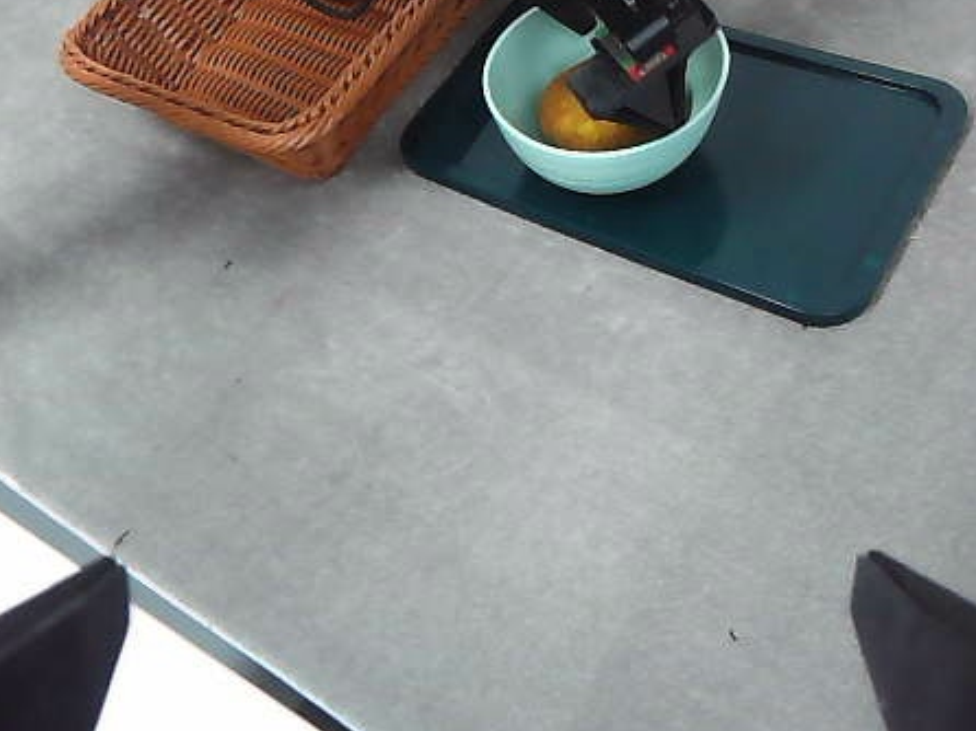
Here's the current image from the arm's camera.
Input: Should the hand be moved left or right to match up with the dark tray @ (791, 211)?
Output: Right
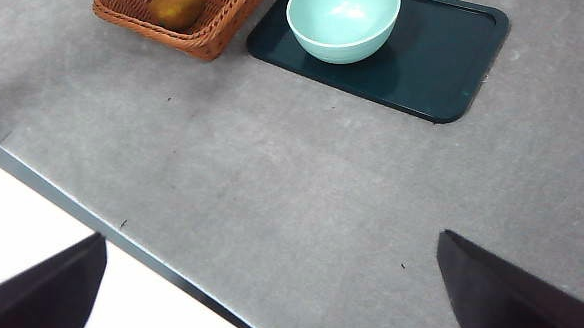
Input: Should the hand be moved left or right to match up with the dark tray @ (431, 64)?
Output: Right
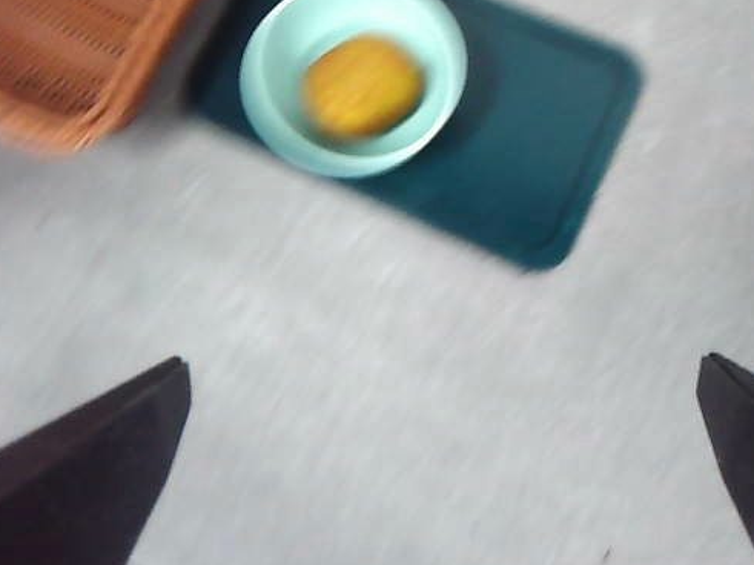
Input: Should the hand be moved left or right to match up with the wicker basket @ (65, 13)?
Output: Left
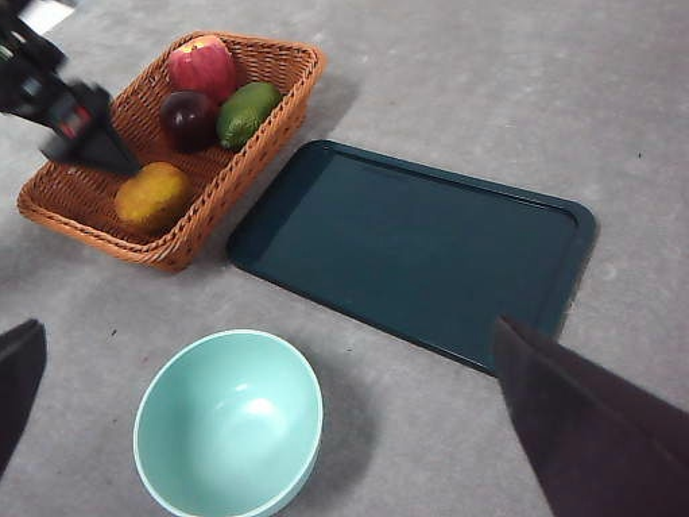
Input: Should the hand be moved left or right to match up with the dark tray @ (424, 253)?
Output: Right
